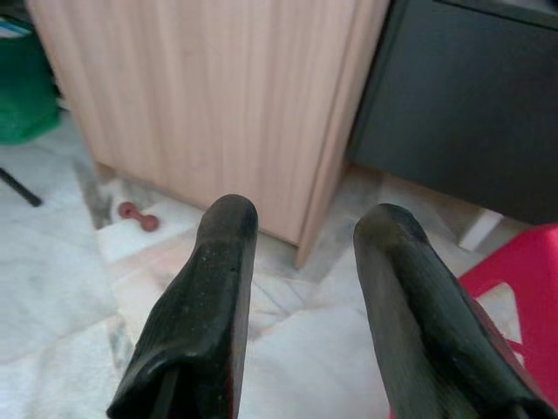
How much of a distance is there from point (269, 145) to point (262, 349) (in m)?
0.377

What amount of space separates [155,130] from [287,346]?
0.484 m

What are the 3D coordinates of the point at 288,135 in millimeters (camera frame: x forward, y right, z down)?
(557, 12, -123)

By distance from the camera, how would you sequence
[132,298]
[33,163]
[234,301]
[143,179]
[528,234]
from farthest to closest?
[33,163] > [143,179] > [132,298] > [528,234] > [234,301]

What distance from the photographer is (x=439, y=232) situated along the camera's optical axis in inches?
35.43

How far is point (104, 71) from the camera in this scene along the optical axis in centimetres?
62.3

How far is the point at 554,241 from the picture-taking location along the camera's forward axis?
0.347 m

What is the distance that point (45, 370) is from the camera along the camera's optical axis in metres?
0.600

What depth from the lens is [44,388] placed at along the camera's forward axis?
22.95 inches

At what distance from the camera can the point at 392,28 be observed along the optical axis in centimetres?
53.8

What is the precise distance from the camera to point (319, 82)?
476mm

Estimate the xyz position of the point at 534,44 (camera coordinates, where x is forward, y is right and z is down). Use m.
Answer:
(0.485, 0.355, -0.237)

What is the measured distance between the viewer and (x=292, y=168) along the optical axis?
59.7 cm

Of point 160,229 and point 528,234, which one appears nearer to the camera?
point 528,234

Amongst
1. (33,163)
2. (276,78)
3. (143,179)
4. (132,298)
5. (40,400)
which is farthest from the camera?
(33,163)

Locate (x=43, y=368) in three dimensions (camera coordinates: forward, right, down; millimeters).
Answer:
(602, -406, 265)

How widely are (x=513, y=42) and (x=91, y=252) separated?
2.797 feet

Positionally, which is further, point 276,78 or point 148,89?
point 148,89

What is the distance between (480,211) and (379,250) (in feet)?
2.754

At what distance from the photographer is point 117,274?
2.402 feet

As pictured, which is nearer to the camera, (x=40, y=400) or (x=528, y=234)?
(x=528, y=234)

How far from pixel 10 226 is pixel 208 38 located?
64.1 cm

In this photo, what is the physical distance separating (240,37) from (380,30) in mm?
229
